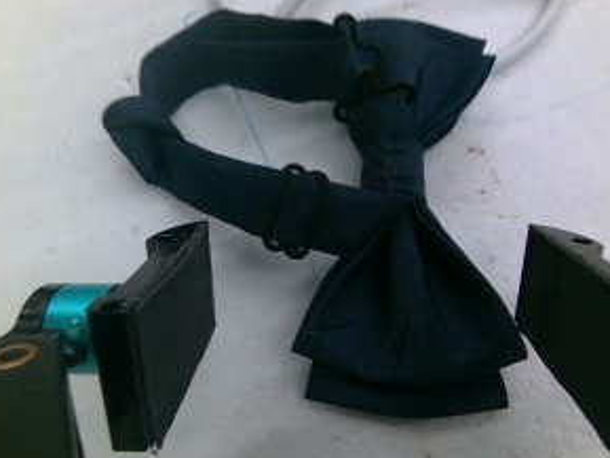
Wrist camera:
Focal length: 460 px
Depth of the surface at (205, 167) minus depth of the surface at (201, 237)? About 2.4 centimetres.
Tell me the distance from the viewpoint to the white table cover at (3, 115). I'd say 16.1 centimetres.
Work out how far the surface at (229, 262) is from the white table cover at (3, 115). They're about 10.1 centimetres apart.
So which is further, the surface at (180, 245) or the surface at (522, 380)? It's the surface at (522, 380).
Give me the depth of the surface at (505, 442). Close to 10.7 centimetres.
How far into the scene is the surface at (195, 326), counting from the camera? Around 8.8 centimetres.
